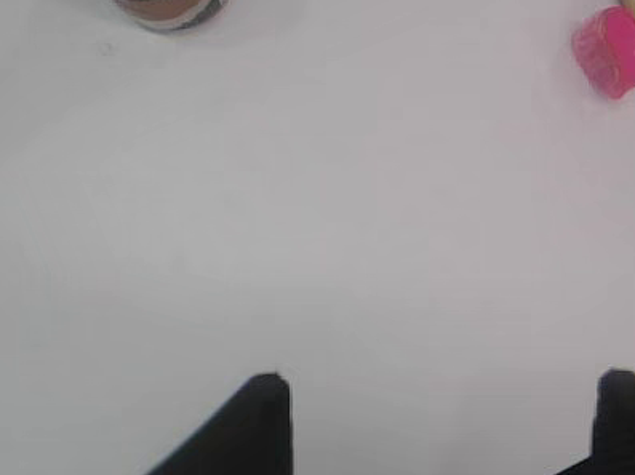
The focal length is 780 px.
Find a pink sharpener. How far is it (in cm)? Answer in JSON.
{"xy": [608, 43], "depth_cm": 35.3}
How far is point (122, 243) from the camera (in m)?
0.348
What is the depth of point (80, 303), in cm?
34.4
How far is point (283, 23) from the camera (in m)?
0.365
